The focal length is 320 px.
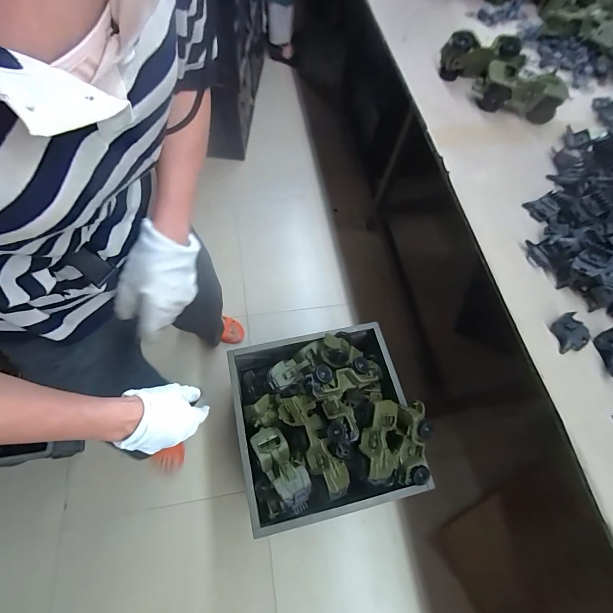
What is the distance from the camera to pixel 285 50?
6.008 feet

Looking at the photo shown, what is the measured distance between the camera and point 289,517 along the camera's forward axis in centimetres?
71.9

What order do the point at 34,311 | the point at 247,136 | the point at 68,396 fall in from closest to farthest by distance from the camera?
the point at 68,396, the point at 34,311, the point at 247,136

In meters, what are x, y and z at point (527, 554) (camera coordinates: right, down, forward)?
(0.614, 0.690, 0.907)

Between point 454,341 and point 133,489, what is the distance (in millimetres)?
1156

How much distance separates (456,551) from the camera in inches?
38.41

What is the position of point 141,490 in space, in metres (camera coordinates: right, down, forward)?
(-0.511, 0.569, 0.980)

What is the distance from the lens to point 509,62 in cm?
73.3

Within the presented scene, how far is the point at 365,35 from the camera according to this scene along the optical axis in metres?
1.29

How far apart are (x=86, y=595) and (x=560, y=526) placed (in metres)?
1.29

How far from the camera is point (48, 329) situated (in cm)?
39.3

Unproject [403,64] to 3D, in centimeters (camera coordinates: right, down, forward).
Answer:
(24.5, -61.3, 81.9)

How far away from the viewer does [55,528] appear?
3.014 ft

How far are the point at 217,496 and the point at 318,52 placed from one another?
2.16 meters

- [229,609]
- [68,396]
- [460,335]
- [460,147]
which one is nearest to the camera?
[68,396]

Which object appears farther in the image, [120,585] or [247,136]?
[247,136]

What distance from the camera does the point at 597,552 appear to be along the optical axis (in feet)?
2.68

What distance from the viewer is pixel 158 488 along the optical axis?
0.99 meters

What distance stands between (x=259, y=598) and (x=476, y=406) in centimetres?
85.6

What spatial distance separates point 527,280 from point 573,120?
488 mm

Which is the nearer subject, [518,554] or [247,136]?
[518,554]

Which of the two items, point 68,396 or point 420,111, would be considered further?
point 420,111

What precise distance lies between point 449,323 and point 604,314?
2.035 feet
